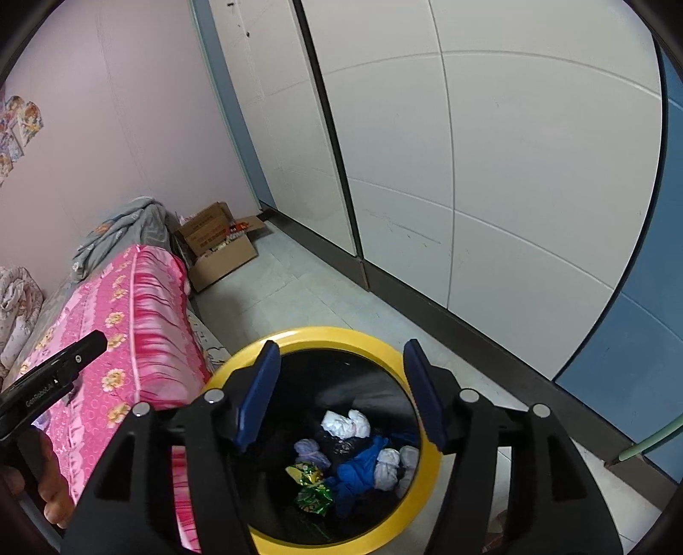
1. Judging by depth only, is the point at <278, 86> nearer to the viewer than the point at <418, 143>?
no
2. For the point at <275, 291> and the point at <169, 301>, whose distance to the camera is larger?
the point at <275, 291>
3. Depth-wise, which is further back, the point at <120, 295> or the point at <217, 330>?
the point at <217, 330>
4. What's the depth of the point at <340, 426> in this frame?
37.8 cm
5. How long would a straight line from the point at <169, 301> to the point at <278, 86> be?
75.4 cm
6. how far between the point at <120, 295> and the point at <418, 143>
72.2 cm
